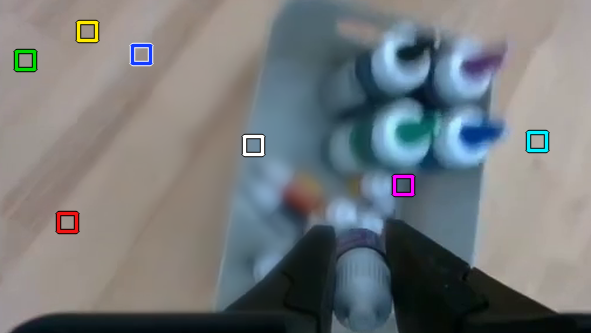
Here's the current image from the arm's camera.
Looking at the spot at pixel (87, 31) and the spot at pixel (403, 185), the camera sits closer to the spot at pixel (87, 31).
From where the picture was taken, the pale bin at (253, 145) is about 26.0 centimetres away.
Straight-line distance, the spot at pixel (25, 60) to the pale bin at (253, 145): 14.0 centimetres.
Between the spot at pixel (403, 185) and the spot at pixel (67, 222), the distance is 22.0 centimetres.
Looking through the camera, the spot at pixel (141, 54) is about 24.9 centimetres away.
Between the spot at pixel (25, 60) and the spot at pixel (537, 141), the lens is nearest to the spot at pixel (25, 60).
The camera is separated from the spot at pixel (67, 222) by 23.1 centimetres.
